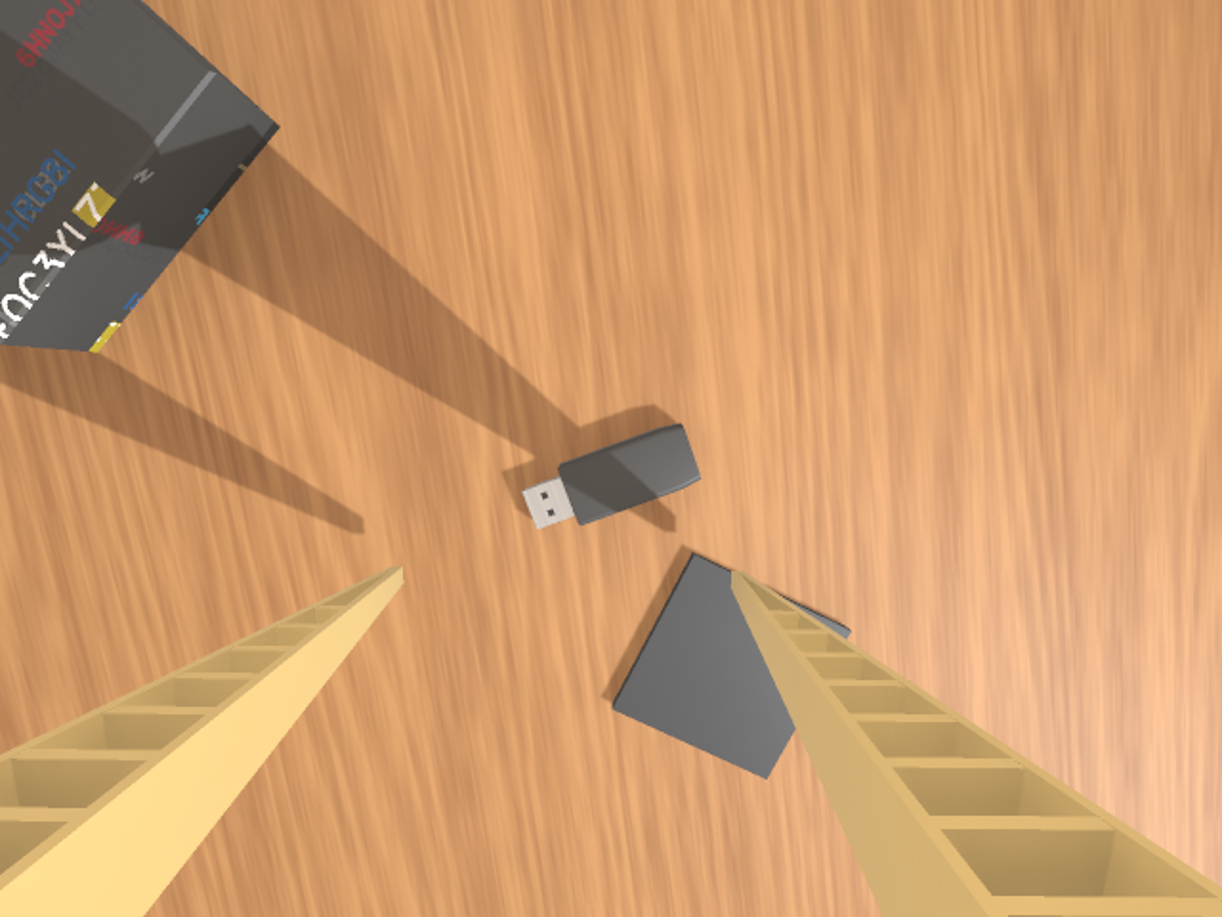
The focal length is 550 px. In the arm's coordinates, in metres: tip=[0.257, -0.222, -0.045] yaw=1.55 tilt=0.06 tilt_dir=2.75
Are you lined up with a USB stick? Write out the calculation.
USB stick: at (615, 478)
Spot straight below the gripper: (570, 560)
Error right in the image ≈ 0.013 m
Error up in the image ≈ 0.026 m
Image right, in the arm's axes = (cos(yaw), sin(yaw)) = (cos(1.55), sin(1.55)) = (0.021, 1.000)
Image up, in the arm's axes = (-sin(yaw), cos(yaw)) = (-1.000, 0.021)
Move = error right * image right + error up * image up = 0.013 * (0.021, 1.000) + 0.026 * (-1.000, 0.021) = (-0.026, 0.014) m
New position = tip + move = (0.257, -0.222) + (-0.026, 0.014) = (0.231, -0.208) m
Distance to move = sqrt((-0.026)^2 + 0.014^2) = 0.030 m
Lined up (within 0.02 m)? 0.030 >= 0.02, so no
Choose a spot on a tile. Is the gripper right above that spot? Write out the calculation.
Tile: at (711, 675)
Spot straight below the gripper: (570, 560)
Error right in the image ≈ 0.044 m
Error up in the image ≈ -0.035 m
Image right, in the arm's axes = (cos(yaw), sin(yaw)) = (cos(1.55), sin(1.55)) = (0.021, 1.000)
Image up, in the arm's axes = (-sin(yaw), cos(yaw)) = (-1.000, 0.021)
Move = error right * image right + error up * image up = 0.044 * (0.021, 1.000) + (-0.035) * (-1.000, 0.021) = (0.036, 0.043) m
New position = tip + move = (0.257, -0.222) + (0.036, 0.043) = (0.293, -0.179) m
Distance to move = sqrt(0.036^2 + 0.043^2) = 0.056 m
Lined up (within 0.02 m)? 0.056 >= 0.02, so no
